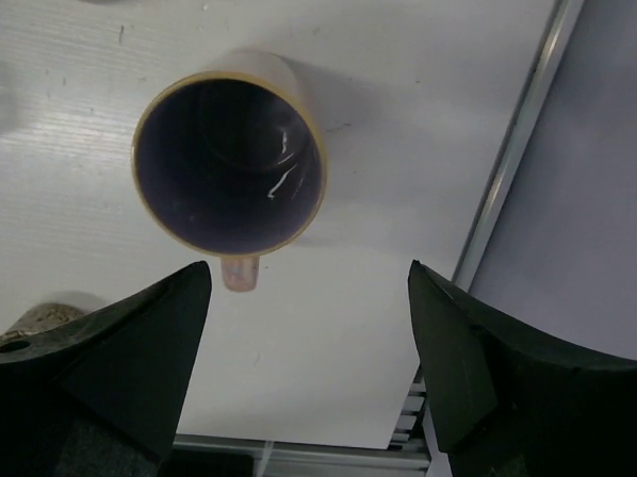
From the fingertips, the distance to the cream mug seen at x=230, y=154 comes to 0.165 meters.
